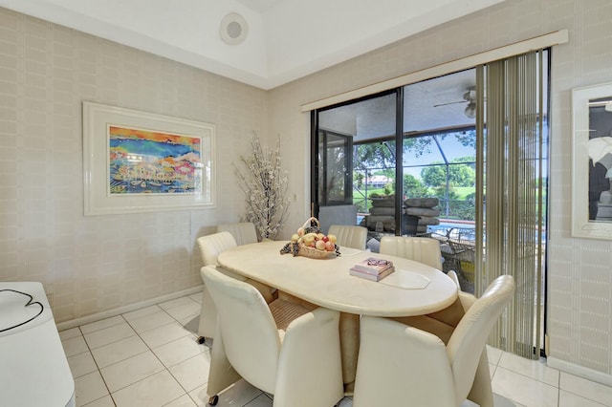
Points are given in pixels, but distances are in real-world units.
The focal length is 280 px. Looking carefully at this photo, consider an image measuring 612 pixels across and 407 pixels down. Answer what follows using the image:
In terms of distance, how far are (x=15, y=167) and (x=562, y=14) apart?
446cm

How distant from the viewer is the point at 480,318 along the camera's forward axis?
3.84ft

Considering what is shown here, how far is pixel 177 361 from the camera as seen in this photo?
2.20 m

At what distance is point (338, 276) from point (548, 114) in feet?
6.63

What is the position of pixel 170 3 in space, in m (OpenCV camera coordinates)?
(-1.28, -1.89, 2.67)

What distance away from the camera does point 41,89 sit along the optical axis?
8.23 ft

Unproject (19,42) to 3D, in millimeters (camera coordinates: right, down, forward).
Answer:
(-2430, -1367, 2400)

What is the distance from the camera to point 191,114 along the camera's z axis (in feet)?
11.5

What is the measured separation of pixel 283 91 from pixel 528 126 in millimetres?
3005

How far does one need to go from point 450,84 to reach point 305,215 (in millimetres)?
2273

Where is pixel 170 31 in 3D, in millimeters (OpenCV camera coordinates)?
(-1340, -1709, 2801)

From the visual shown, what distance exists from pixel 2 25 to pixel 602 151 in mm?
4665

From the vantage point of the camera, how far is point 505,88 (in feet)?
7.54

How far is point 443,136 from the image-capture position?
9.45 feet

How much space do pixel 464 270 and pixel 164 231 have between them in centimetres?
327

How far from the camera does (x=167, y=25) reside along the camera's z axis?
2766 millimetres

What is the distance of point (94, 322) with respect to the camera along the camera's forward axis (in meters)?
2.82

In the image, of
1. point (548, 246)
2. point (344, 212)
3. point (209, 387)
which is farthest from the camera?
point (344, 212)

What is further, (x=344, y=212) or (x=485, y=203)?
(x=344, y=212)

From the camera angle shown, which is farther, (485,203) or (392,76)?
(392,76)

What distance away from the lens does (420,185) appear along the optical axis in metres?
2.98

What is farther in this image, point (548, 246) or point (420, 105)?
point (420, 105)

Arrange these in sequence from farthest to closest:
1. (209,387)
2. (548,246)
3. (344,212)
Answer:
(344,212) > (548,246) > (209,387)
